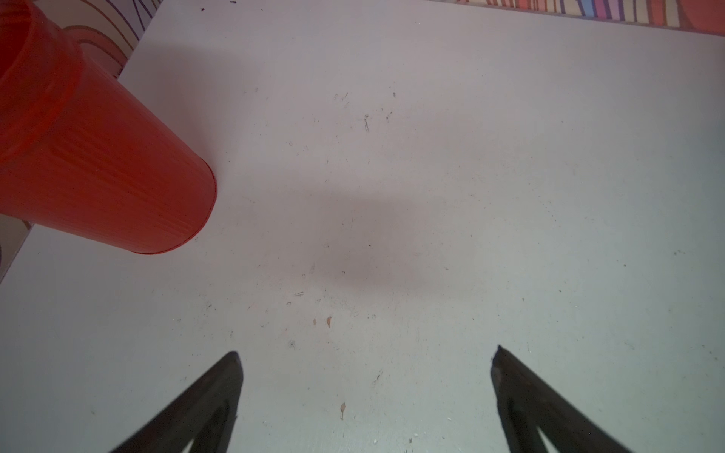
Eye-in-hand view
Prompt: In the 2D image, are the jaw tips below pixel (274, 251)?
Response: yes

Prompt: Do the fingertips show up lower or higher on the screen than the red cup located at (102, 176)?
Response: lower

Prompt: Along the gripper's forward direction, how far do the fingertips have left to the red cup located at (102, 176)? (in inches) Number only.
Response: 3.5

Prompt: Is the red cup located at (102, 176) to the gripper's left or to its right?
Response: left

